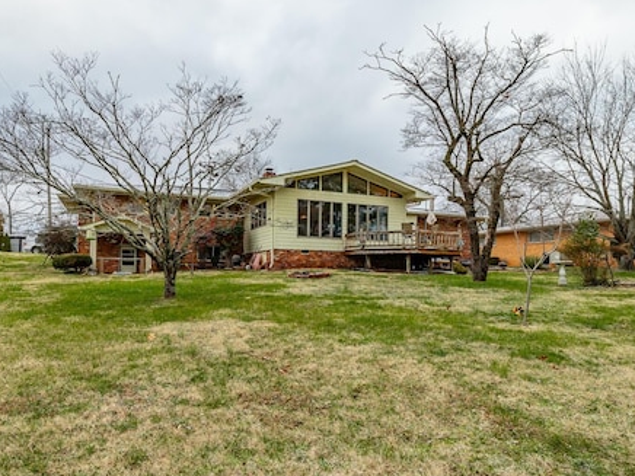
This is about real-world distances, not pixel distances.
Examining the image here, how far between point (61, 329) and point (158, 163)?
4.16 metres

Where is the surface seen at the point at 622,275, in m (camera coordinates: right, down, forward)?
(12.55, 1.60, 18.34)

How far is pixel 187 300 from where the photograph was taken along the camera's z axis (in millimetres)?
8537

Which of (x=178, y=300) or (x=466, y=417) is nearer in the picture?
(x=466, y=417)

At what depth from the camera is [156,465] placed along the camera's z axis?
8.56 feet

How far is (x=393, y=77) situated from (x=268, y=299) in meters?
9.92

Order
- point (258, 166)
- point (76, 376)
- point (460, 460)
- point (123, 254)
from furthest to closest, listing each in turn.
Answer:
point (123, 254)
point (258, 166)
point (76, 376)
point (460, 460)

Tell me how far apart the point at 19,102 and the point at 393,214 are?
16310mm

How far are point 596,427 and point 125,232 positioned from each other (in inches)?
314

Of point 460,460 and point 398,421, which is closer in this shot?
point 460,460

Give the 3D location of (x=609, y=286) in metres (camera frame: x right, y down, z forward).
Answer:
(8.77, 1.48, 13.35)

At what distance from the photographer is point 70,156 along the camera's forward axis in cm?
881

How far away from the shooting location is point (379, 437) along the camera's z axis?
309cm

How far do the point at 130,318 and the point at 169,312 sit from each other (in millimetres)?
705

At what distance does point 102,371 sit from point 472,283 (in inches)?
457

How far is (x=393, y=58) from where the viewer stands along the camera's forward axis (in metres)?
14.5

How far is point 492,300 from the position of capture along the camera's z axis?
943 cm

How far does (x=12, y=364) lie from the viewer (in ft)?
14.1

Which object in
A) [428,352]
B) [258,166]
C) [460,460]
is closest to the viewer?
[460,460]

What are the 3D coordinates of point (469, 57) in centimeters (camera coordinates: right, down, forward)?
(503, -602, 1466)

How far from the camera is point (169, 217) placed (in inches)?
368

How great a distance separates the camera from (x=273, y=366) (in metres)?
4.54

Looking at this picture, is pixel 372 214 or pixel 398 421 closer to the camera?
pixel 398 421
